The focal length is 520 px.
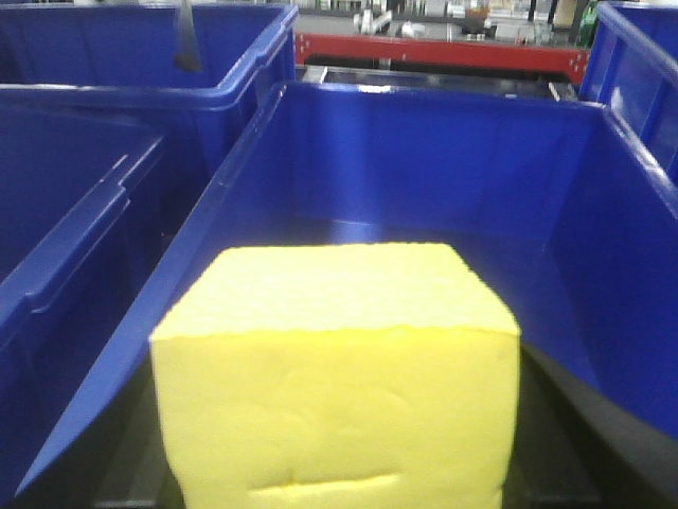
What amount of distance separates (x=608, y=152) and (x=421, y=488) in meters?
0.502

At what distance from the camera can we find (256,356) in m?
0.074

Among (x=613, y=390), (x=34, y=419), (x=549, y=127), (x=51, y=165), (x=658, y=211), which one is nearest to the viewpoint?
(x=34, y=419)

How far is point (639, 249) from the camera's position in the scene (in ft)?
1.394

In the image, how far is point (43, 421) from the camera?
34.1cm

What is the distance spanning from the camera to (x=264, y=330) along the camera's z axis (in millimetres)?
74

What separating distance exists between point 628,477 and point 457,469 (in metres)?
0.025

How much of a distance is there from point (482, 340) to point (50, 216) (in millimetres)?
554

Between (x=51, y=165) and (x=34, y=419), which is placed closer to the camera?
(x=34, y=419)

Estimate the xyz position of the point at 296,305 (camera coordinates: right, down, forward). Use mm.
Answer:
(-7, 11, 82)

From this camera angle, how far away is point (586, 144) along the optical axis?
1.825 ft

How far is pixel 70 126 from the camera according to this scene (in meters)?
0.486

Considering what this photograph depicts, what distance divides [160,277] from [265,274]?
23.3 cm

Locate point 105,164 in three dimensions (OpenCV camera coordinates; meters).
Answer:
(-0.221, -0.068, 0.499)

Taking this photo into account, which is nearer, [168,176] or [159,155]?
[159,155]

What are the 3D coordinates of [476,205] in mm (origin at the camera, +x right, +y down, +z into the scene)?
(162, -37, 617)

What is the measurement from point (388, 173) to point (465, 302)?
532 millimetres

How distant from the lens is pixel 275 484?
0.080 m

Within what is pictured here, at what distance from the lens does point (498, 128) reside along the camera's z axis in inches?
22.25

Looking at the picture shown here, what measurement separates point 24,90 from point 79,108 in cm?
5.4

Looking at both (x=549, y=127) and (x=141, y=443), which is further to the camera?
(x=549, y=127)

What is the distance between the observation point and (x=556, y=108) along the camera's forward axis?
54.8 cm

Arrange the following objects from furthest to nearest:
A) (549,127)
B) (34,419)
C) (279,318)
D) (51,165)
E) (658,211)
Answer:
(549,127) → (51,165) → (658,211) → (34,419) → (279,318)
